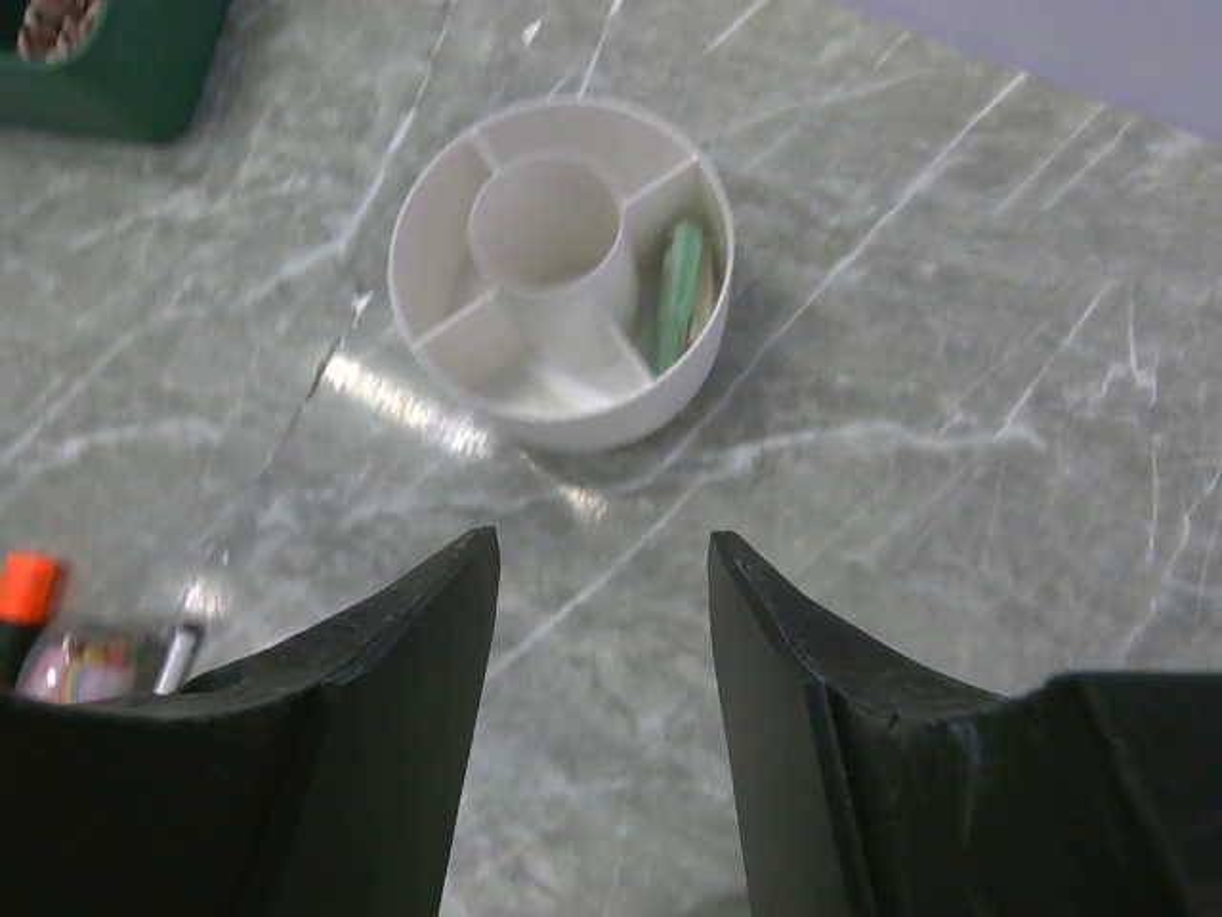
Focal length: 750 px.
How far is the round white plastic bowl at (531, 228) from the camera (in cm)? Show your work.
True size ~ 15.9 cm
Edges: (562, 100), (562, 449)
Apparent size = 449 - 100 = 349 px
Depth = focal length * true size / apparent size = 750 * 15.9 / 349 = 34.2 cm
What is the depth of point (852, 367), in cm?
39.3
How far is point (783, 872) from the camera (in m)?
0.08
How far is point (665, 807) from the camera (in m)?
0.36
